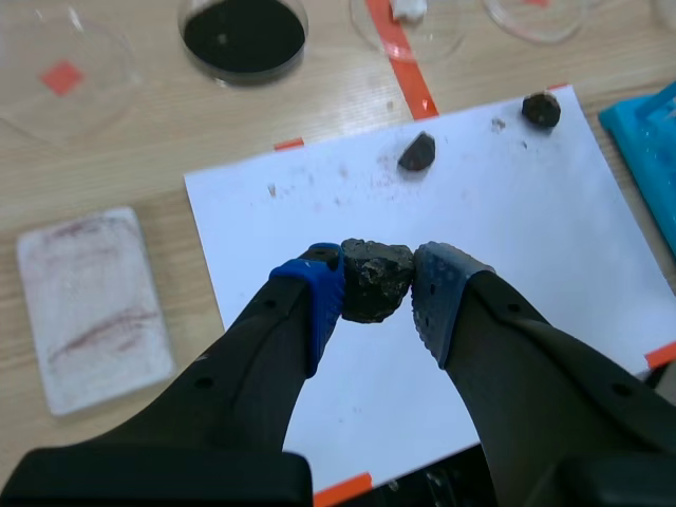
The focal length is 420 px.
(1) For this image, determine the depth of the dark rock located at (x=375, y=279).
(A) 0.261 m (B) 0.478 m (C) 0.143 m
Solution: C
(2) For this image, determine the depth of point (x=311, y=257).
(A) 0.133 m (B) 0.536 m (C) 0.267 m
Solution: A
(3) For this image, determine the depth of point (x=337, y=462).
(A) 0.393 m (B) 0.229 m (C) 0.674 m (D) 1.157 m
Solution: B
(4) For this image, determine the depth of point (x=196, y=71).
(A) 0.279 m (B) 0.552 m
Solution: A
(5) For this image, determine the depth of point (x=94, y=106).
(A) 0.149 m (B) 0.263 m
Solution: B
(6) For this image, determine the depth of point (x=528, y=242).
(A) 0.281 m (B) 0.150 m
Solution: A
